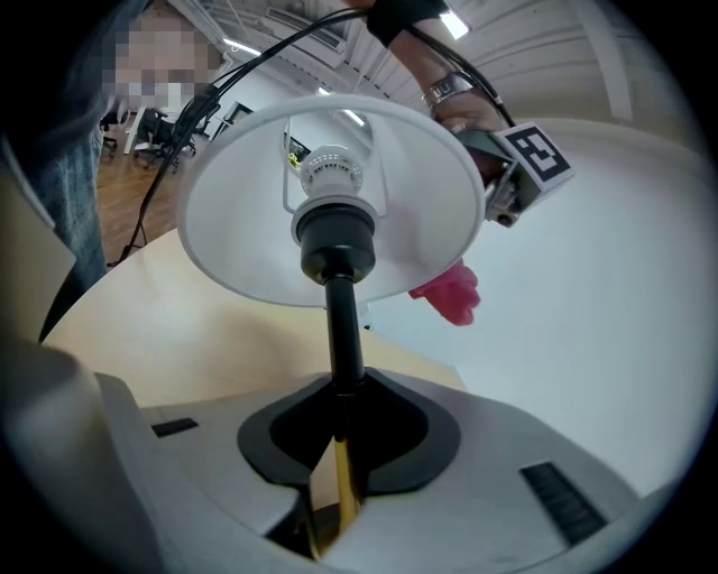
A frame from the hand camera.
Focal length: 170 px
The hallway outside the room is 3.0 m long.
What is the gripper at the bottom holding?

A lamp's stem

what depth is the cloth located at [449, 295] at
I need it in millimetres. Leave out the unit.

137

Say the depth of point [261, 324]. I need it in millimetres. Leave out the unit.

209

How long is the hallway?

3.0 m

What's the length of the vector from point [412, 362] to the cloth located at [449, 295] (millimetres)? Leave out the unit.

369

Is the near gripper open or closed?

Closed around something

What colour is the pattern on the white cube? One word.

Black

